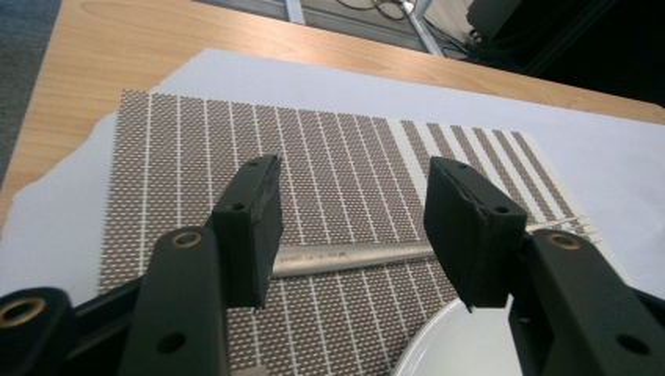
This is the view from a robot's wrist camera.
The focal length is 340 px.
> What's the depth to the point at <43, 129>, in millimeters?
160
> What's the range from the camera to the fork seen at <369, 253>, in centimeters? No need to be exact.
16
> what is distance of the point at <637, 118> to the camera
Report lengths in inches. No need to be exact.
19
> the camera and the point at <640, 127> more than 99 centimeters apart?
No.
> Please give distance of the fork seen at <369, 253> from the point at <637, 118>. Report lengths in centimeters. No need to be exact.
53
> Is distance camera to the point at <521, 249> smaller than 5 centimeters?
No.
